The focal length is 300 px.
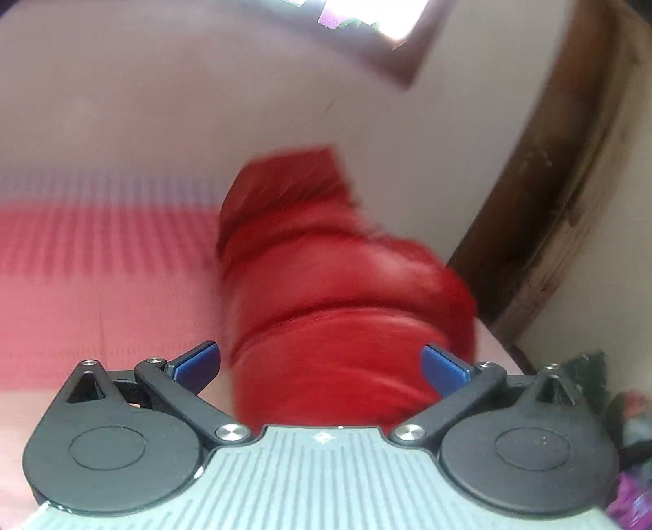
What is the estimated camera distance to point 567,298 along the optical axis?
1.03 meters

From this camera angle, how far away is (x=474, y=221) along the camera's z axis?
82.5cm

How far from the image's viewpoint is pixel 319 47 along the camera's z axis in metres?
0.36

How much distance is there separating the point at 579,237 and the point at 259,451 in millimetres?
1392

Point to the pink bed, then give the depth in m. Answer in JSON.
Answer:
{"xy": [82, 265], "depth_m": 0.238}

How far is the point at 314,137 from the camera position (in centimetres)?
45.1

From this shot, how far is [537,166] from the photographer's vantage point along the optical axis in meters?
0.78

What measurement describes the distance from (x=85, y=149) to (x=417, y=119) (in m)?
0.57

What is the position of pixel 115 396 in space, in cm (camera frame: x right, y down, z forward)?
(-5.8, 3.3, 6.3)

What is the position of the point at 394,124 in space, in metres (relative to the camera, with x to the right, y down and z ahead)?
(0.123, -0.276, 0.504)

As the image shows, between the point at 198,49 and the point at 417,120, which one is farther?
the point at 417,120

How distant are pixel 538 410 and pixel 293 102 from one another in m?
0.46

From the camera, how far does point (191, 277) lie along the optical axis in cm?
30.0

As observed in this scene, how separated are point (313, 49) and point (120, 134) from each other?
30.3 cm

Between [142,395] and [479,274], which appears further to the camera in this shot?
[479,274]

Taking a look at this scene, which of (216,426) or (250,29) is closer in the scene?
(216,426)

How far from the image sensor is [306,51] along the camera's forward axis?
36.1 cm

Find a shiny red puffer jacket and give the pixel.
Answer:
(326, 285)

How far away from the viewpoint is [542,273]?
1008 millimetres
